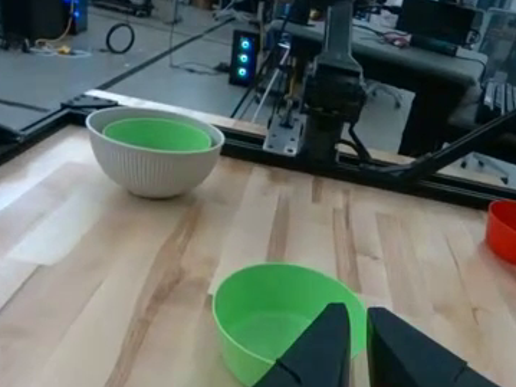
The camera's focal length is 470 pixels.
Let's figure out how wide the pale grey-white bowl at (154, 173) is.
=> 12.7 centimetres
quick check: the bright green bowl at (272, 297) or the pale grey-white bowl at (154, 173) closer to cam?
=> the bright green bowl
